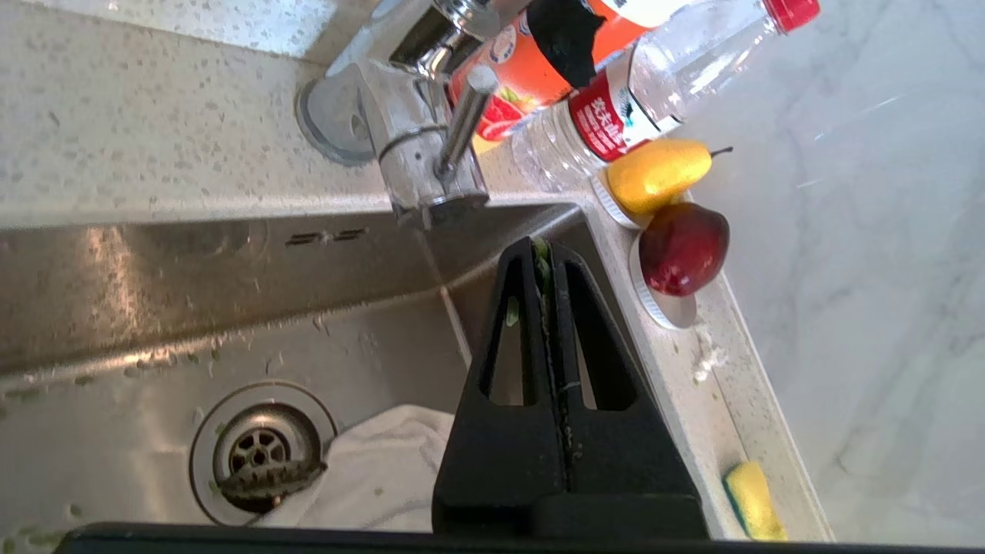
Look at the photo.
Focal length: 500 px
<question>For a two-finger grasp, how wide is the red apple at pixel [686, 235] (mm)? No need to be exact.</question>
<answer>A grasp on the red apple at pixel [686, 235] requires a jaw opening of about 78 mm.</answer>
